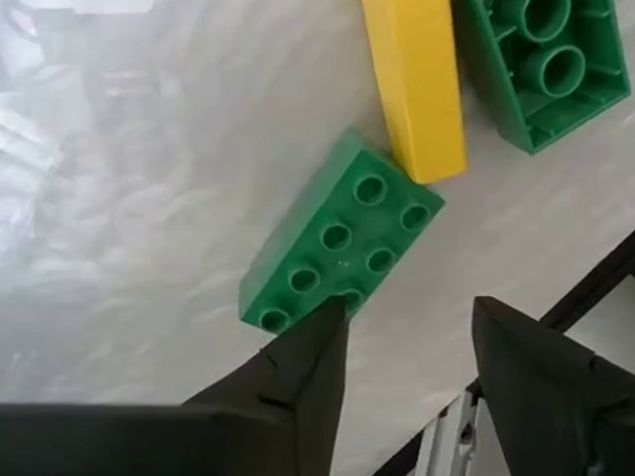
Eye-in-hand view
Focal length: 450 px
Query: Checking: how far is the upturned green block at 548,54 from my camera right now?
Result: 10.7 cm
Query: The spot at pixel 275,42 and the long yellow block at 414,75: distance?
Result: 3.9 cm
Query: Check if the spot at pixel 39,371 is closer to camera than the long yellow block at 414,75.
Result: no
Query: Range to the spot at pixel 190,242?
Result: 14.2 cm
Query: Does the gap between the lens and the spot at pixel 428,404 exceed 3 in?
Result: yes
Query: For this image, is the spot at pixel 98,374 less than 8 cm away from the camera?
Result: no
